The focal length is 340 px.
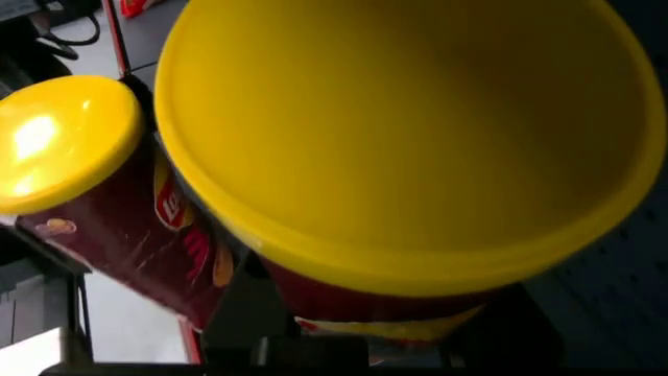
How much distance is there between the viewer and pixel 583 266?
10.00 inches

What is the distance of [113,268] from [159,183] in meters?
0.05

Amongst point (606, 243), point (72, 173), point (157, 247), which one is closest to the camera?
point (72, 173)

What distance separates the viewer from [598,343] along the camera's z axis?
0.26 meters

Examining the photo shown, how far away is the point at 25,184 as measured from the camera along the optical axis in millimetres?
117

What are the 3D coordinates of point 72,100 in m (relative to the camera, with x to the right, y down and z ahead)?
(-0.104, -0.036, 0.138)

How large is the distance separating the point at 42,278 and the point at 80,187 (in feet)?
1.50

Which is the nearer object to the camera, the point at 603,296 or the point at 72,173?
the point at 72,173

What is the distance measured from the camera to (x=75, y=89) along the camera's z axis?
141 mm

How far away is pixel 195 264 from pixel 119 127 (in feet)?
0.31

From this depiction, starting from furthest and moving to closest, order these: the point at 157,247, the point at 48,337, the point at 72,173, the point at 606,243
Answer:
the point at 48,337, the point at 606,243, the point at 157,247, the point at 72,173

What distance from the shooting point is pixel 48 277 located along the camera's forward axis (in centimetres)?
45.4

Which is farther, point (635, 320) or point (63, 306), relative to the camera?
point (63, 306)

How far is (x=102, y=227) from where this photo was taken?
136mm

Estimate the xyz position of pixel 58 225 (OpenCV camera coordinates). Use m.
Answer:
(-0.100, 0.013, 0.127)

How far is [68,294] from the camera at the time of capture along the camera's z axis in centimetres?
44.6

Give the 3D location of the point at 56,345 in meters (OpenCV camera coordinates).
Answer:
(-0.319, 0.182, 0.402)

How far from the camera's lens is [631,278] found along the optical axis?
0.23m

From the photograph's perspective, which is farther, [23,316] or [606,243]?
[23,316]

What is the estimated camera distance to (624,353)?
0.25m

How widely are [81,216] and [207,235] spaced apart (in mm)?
77

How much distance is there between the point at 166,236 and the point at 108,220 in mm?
33

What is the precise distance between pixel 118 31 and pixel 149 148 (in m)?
0.58
